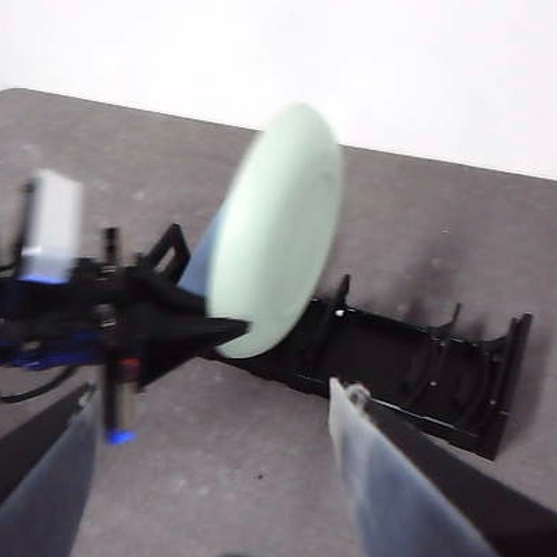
Q1. How far is it, along the gripper's heading, from the fingertips to the green plate @ (279, 230)? No need to be exact.
A1. Roughly 0.32 metres.

Q2. Where's the green plate @ (279, 230) relative to the claw, left or right?
A2. Right.

